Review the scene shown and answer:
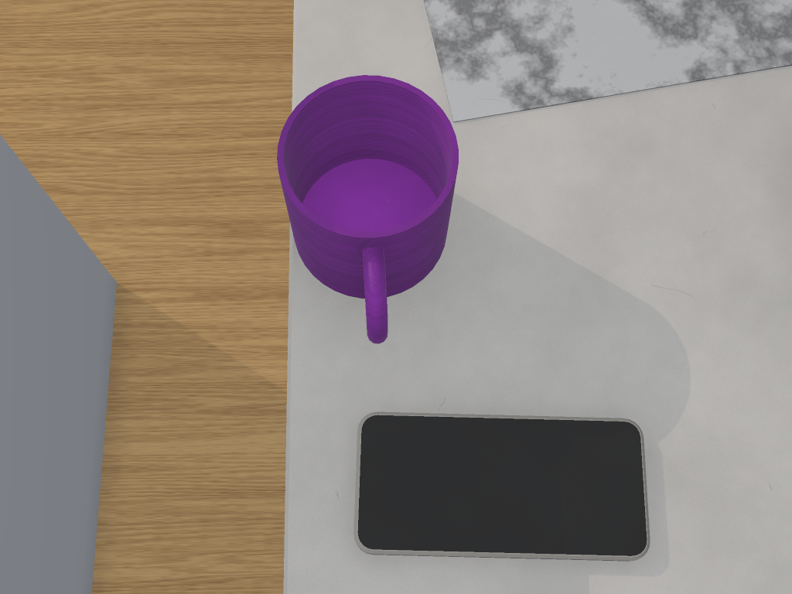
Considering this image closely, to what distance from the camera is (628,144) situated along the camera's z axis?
52.7cm

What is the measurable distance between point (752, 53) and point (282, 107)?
1.113 metres

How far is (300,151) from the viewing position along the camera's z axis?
1.528 ft

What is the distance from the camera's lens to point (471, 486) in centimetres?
45.6

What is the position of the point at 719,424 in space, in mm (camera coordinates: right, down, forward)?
(164, 64, 476)

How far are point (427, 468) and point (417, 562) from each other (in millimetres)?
45

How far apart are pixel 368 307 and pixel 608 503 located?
0.152 metres

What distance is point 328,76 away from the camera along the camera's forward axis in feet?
1.768

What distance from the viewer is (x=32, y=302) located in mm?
1109

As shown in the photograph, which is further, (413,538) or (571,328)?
(571,328)

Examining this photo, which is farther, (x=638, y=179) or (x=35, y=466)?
(x=35, y=466)

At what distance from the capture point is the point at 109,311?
4.670 ft

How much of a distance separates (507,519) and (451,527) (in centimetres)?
2.7

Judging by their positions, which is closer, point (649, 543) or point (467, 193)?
point (649, 543)

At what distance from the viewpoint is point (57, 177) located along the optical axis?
4.998 feet

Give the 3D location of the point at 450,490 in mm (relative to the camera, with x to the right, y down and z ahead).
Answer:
(26, 94, 455)

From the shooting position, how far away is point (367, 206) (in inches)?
20.01
